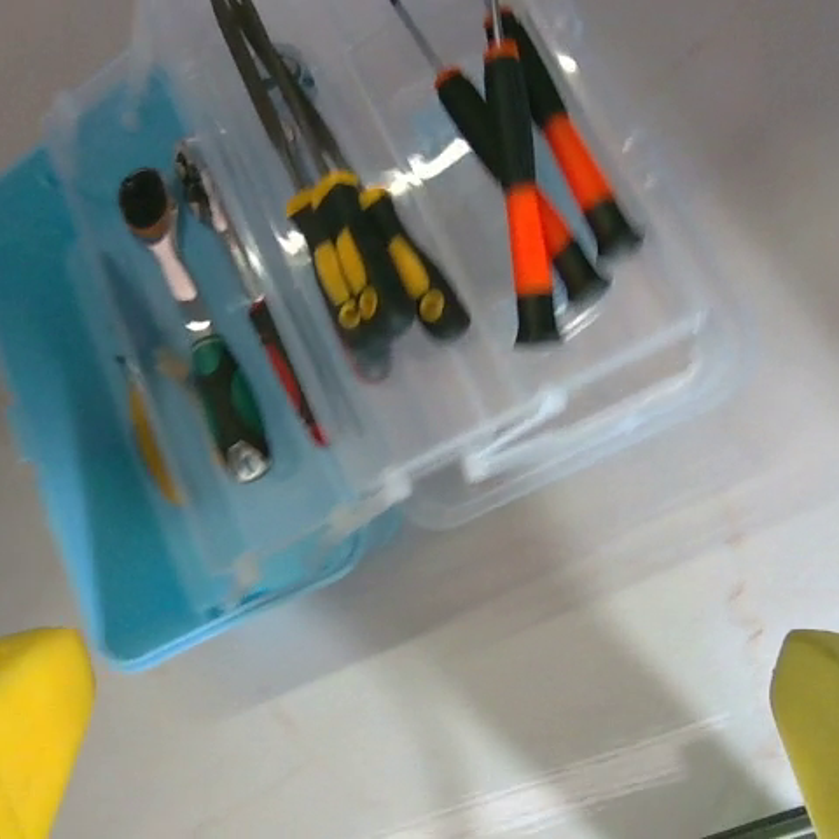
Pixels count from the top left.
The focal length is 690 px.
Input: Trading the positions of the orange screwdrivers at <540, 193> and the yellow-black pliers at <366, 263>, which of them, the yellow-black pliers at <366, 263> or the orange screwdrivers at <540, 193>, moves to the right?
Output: the yellow-black pliers
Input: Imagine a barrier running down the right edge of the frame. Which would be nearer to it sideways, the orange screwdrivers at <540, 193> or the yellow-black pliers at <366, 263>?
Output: the orange screwdrivers
